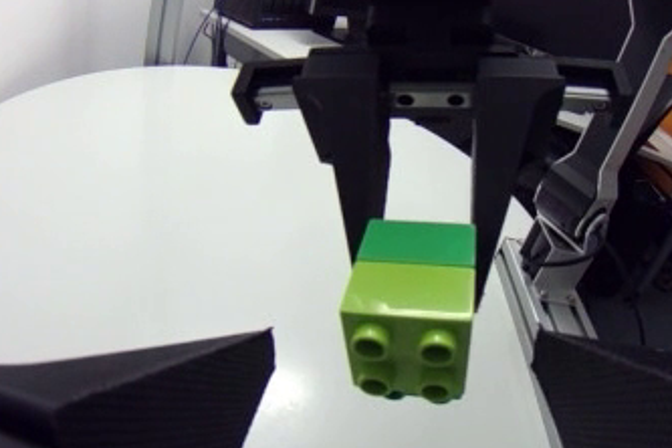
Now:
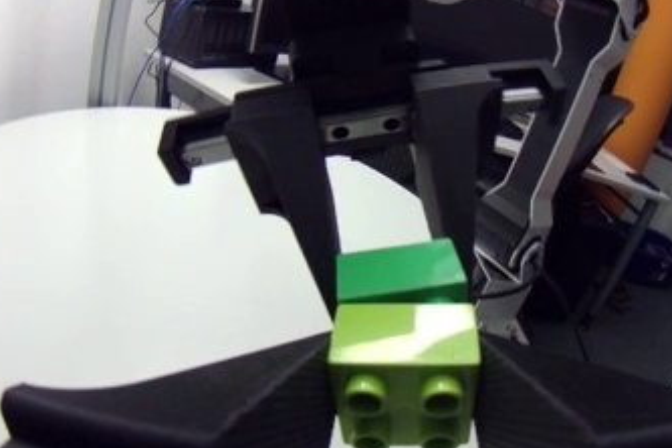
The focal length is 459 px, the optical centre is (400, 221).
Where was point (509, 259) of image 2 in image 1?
[574, 229]
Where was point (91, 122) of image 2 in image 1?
[147, 79]
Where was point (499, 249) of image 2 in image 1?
[565, 218]
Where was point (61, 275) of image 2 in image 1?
[120, 229]
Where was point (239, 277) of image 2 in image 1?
[302, 235]
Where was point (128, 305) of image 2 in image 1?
[189, 260]
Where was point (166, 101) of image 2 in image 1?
[222, 61]
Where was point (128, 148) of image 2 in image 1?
[183, 106]
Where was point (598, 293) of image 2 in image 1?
[645, 272]
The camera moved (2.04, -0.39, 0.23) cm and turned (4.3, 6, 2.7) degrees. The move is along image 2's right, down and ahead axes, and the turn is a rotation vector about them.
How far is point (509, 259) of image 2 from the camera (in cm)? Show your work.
In image 1: (574, 229)
Lens distortion: too large to triangulate
Estimated depth ≈ 46.8 cm
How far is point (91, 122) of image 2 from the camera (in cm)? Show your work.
In image 1: (147, 79)
Lens distortion: too large to triangulate
Estimated depth ≈ 72.9 cm
